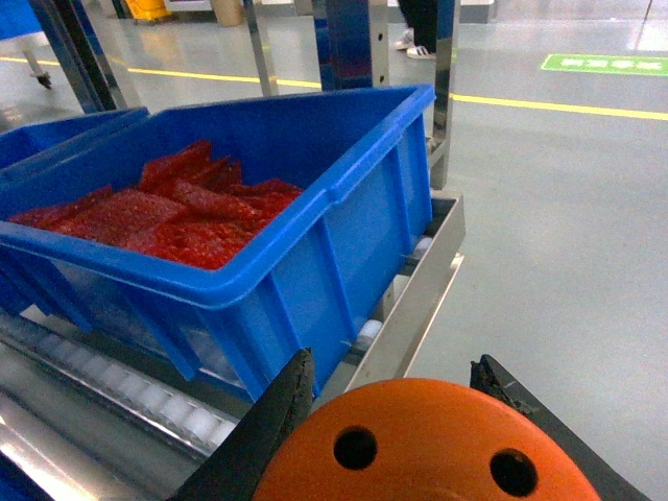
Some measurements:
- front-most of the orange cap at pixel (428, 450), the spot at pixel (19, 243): orange cap at pixel (428, 450)
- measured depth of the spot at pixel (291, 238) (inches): 10.5
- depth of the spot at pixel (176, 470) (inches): 13.5
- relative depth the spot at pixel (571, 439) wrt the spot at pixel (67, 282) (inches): -14.1
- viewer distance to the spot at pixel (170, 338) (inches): 14.2
